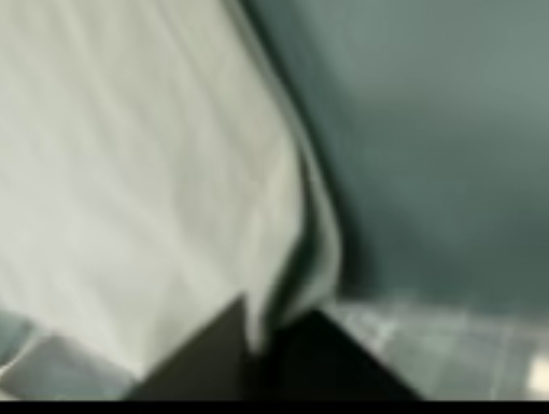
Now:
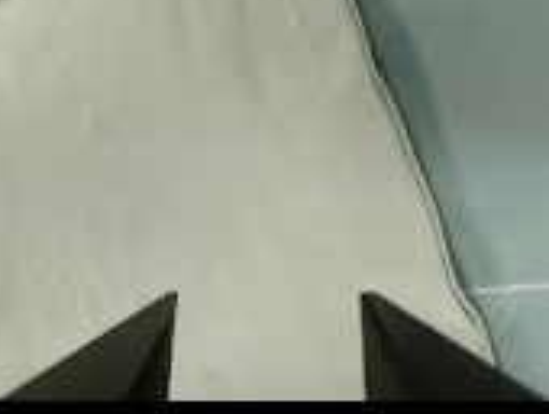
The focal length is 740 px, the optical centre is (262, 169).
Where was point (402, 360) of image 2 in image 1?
on the gripper
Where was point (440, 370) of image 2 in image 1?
on the gripper
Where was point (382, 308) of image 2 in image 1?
on the gripper
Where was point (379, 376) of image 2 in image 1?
on the gripper
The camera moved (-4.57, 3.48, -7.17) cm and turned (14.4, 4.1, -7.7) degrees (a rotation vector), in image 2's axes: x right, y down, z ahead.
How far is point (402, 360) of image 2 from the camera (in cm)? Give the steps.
Match in image 1: it moves with the camera, so can't triangulate
Estimated depth ≈ 15.8 cm
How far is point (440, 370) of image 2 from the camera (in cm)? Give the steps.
Match in image 1: it moves with the camera, so can't triangulate
Estimated depth ≈ 14.4 cm
